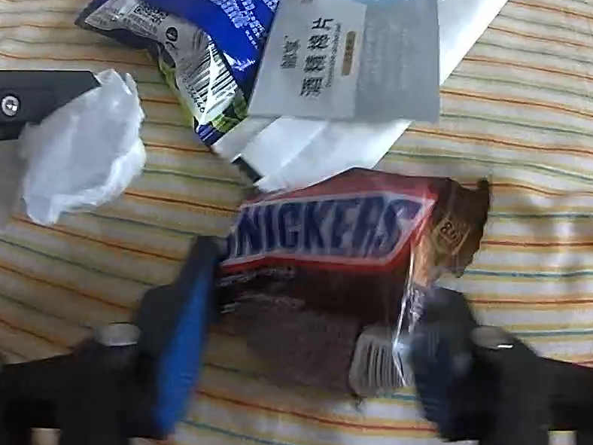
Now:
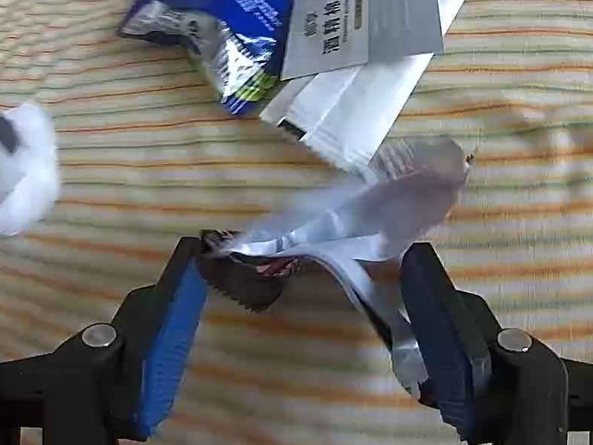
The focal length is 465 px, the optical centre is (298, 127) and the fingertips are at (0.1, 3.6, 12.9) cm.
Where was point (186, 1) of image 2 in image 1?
[166, 2]
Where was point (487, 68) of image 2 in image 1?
[492, 139]
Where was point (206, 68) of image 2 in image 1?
[181, 86]
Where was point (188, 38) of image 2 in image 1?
[163, 46]
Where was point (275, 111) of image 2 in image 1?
[231, 146]
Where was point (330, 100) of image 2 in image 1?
[295, 146]
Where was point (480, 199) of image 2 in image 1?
[477, 284]
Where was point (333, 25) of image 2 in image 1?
[317, 63]
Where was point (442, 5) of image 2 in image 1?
[442, 63]
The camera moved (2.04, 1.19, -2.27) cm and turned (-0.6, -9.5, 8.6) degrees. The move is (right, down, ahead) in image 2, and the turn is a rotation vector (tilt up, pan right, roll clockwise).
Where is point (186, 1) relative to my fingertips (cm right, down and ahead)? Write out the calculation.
Match in image 1: (166, 2)
Lens distortion: small
Without the rotation = (166, 2) rotated by (0.6, 9.5, -8.6) degrees = (229, 16)
Parallax in x = 229 - 186 = 43 px
Pixels from centre = 229 - 298 = -69 px
Depth = (focal length × move right - pixels from centre × move ahead) / parallax = (465 × 2.04 - (-69) × (-2.27)) / 43 = (948.6 - 156.63) / 43 = 791.97 / 43 = 18.4 cm
Right of the camera ≈ -4.7 cm
Down from the camera ≈ -5.2 cm
Offset = (right, down, depth) - fingertips = (-4.7, -5.2, 18.4) - (0.1, 3.6, 12.9) = (-4.8, -8.8, 5.5) cm
Between the fingers? no
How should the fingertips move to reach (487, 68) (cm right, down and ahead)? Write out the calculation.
Match in image 1: (492, 139)
Lens distortion: significant, but it mostly cancels in the depth
Without the rotation = (492, 139) rotated by (0.6, 9.5, -8.6) degrees = (589, 97)
Parallax in x = 589 - 487 = 102 px
Pixels from centre = 589 - 298 = 291 px
Depth = (focal length × move right - pixels from centre × move ahead) / parallax = (465 × 2.04 - 291 × (-2.27)) / 102 = (948.6 - (-660.57)) / 102 = 1609.17 / 102 = 15.8 cm
Right of the camera ≈ 6.9 cm
Down from the camera ≈ -2.2 cm
Offset = (right, down, depth) - fingertips = (6.9, -2.2, 15.8) - (0.1, 3.6, 12.9) = (6.8, -5.8, 2.9) cm
Between the fingers? no
